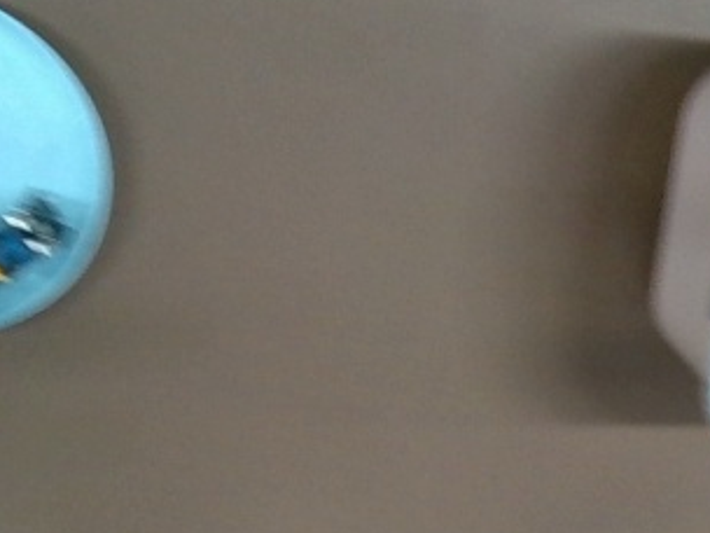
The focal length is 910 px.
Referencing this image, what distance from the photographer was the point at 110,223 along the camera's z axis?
528mm

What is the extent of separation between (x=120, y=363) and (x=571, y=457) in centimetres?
29.9

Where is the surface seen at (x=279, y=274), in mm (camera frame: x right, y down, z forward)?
(-44, 5, 547)

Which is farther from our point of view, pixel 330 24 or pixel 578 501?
pixel 578 501

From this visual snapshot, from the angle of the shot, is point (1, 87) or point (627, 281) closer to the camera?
point (1, 87)

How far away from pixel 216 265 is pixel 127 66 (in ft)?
0.394

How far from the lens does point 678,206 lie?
52.4cm

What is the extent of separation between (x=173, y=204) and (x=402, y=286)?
143mm

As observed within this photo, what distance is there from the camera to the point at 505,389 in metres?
0.585

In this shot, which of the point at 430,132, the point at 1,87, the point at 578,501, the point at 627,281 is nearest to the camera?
the point at 1,87

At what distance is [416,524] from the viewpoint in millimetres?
604

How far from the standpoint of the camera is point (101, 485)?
0.569m

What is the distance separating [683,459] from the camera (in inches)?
24.25

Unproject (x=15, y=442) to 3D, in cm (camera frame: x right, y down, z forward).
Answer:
(-20.0, 10.5, 55.6)

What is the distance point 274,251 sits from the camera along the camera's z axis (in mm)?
543

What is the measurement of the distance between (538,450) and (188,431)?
0.751ft

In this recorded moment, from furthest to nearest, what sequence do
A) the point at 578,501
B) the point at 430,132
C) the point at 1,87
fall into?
the point at 578,501
the point at 430,132
the point at 1,87

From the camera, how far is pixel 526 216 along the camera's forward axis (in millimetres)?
554

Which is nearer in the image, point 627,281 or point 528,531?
point 627,281

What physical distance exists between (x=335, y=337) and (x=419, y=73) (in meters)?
0.167

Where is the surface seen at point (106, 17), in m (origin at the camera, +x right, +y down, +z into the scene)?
(-0.130, -0.132, 0.499)

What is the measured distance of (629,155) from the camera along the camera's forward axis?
552mm

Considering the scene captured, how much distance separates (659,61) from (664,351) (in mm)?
191
